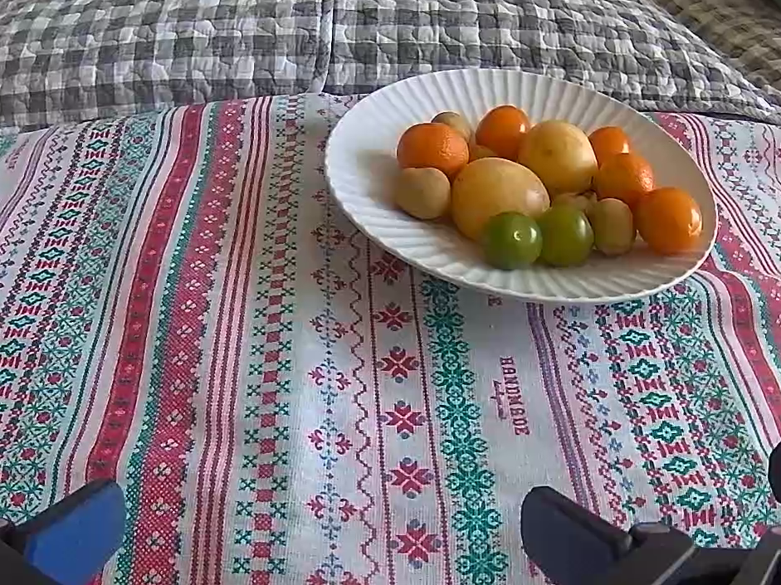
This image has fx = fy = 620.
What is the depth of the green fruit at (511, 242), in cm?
28.3
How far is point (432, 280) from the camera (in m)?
0.302
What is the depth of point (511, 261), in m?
0.264
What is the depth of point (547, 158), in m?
0.294
